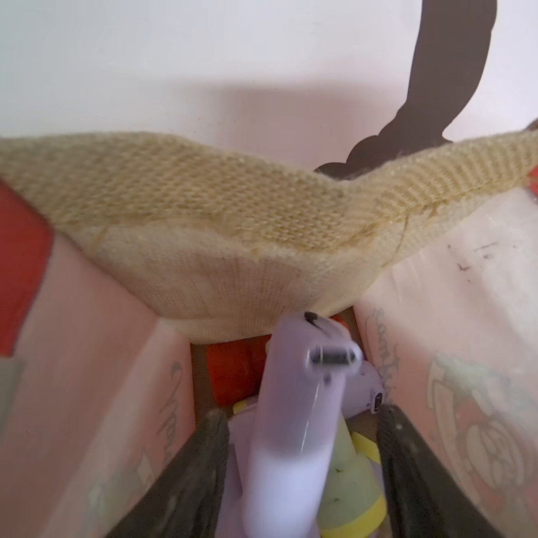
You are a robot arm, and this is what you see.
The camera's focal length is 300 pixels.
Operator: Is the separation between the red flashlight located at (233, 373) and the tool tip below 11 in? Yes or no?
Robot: yes
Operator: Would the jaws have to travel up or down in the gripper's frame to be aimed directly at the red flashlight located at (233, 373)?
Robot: down
